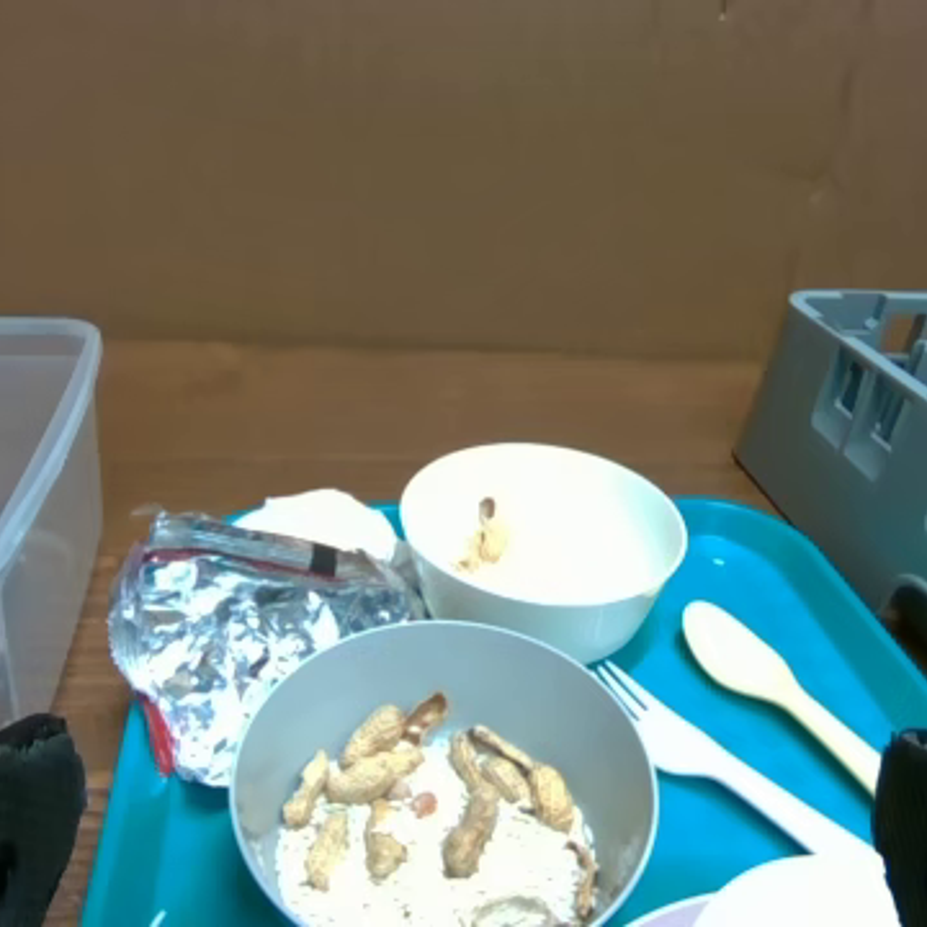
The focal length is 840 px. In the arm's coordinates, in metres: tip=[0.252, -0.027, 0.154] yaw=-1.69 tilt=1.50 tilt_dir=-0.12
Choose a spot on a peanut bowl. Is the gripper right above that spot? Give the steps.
Peanut bowl: at (439, 771)
Going straight down, the gripper lands: below the image
Error right in the image: about 0.001 m
Error up in the image: about 0.124 m
Image right, in the arm's axes = (cos(yaw), sin(yaw)) = (cos(-1.69), sin(-1.69)) = (-0.119, -0.993)
Image up, in the arm's axes = (-sin(yaw), cos(yaw)) = (0.993, -0.119)
Move = error right * image right + error up * image up = 0.001 * (-0.119, -0.993) + 0.124 * (0.993, -0.119) = (0.123, -0.016) m
New position = tip + move = (0.252, -0.027) + (0.123, -0.016) = (0.375, -0.043) m
Distance to move = sqrt(0.123^2 + (-0.016)^2) = 0.124 m
Lined up (within 0.02 m)? 0.124 >= 0.02, so no
